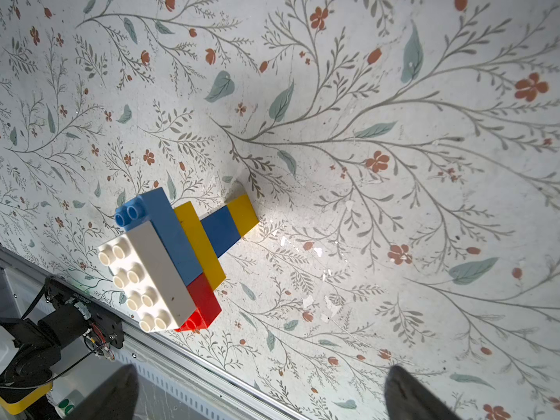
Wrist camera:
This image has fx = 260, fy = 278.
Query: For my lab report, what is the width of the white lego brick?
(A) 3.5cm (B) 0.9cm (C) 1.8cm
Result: (A) 3.5cm
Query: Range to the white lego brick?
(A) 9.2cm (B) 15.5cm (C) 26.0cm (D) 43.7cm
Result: (B) 15.5cm
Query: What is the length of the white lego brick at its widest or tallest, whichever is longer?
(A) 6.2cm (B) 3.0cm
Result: (A) 6.2cm
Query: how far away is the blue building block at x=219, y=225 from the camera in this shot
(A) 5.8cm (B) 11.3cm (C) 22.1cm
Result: (C) 22.1cm
